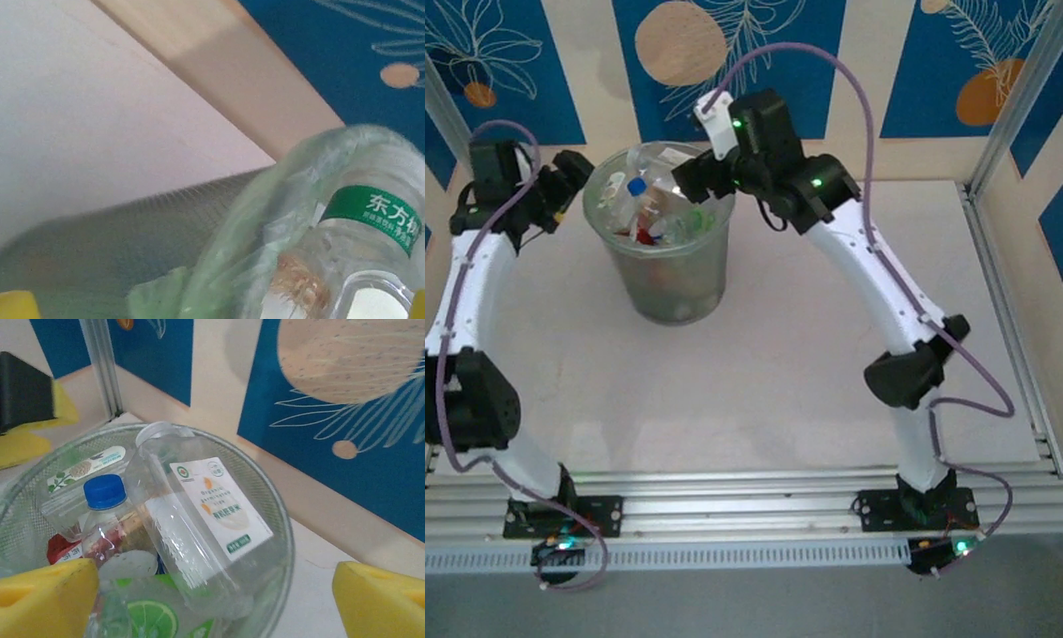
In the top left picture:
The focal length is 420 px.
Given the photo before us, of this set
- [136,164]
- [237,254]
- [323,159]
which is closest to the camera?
[237,254]

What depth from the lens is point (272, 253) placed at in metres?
0.115

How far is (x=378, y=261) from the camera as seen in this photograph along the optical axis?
0.140 metres

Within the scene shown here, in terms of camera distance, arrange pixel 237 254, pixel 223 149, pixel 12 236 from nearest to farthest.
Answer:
pixel 237 254 → pixel 12 236 → pixel 223 149

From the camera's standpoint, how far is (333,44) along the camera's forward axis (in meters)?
0.401

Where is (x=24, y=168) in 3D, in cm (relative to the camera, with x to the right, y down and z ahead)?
(-15.6, 0.7, 34.9)

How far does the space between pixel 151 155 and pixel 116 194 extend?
61 mm

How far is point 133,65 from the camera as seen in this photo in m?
0.448

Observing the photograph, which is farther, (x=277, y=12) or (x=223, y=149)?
(x=223, y=149)

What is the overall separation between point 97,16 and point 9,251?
0.242 meters

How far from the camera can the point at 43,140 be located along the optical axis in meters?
0.365

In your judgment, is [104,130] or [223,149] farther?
[223,149]

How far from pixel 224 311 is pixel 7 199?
0.283m

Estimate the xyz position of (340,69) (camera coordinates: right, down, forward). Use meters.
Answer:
(0.130, -0.092, 0.427)

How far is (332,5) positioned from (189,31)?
148 millimetres

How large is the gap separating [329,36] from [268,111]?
5.80 inches

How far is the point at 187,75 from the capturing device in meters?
0.499

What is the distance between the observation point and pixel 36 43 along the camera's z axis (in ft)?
1.225

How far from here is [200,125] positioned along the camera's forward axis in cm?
50.8

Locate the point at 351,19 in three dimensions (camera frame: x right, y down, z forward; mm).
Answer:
(124, -124, 370)

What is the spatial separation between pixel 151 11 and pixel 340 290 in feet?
1.185

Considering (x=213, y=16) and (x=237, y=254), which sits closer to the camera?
(x=237, y=254)

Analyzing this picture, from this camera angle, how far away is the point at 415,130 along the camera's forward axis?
0.481 m
